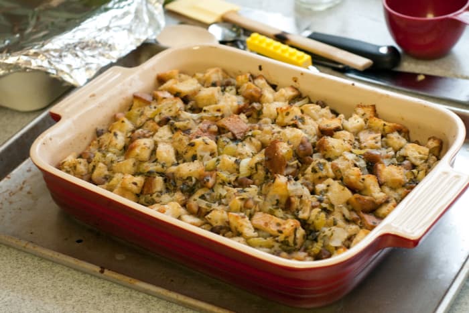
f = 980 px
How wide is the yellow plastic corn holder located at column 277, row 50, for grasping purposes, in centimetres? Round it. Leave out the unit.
2
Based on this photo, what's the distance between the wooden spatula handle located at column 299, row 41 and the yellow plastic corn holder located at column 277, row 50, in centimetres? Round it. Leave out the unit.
4
